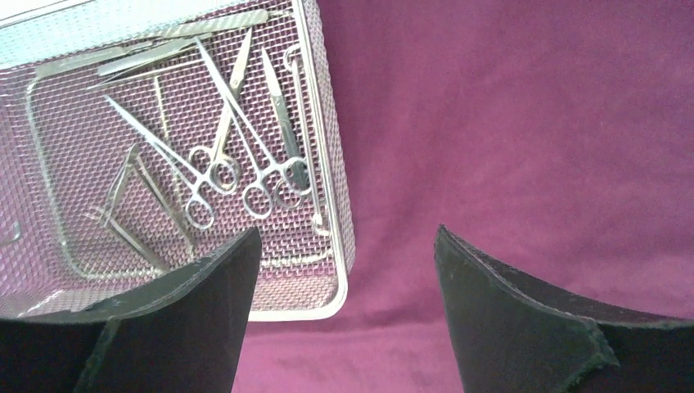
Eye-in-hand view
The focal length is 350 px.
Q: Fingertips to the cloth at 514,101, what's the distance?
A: 18.5 centimetres
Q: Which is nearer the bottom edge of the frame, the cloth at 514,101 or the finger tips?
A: the finger tips
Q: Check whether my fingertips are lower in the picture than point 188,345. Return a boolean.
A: false
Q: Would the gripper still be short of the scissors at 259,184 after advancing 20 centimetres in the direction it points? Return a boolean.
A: false
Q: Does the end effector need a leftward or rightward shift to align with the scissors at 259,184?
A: left
